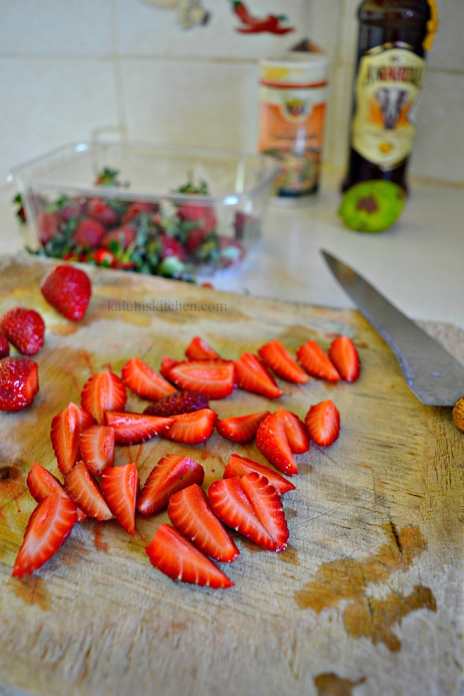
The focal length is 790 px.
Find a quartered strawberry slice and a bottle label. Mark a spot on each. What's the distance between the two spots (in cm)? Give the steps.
Quartered strawberry slice: pixel (183, 559), depth ~ 33.5 cm
Bottle label: pixel (386, 104), depth ~ 59.5 cm
Difference across the image ~ 30.5 cm
Depth difference = 59.5 - 33.5 = 26.0 cm
Distance = sqrt(difference across the image**2 + depth difference**2) = sqrt(30.5**2 + 26.0**2) = 40.1 cm
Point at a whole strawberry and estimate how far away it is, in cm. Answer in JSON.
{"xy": [178, 404], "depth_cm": 39.8}
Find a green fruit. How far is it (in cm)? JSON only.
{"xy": [371, 205], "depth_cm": 60.5}
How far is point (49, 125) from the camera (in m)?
0.795
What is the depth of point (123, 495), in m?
0.356
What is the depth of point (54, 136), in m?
0.803
